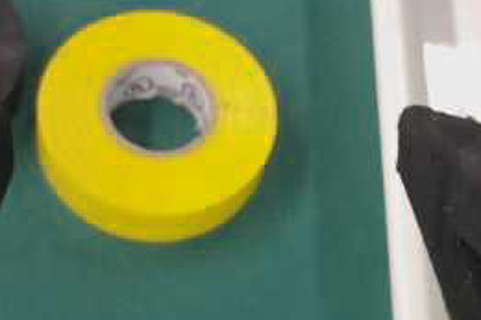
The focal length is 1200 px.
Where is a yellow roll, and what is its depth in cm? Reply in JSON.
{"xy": [143, 195], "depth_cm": 35.2}
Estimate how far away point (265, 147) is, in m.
0.367
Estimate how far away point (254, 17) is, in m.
0.417
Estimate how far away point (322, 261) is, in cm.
36.9
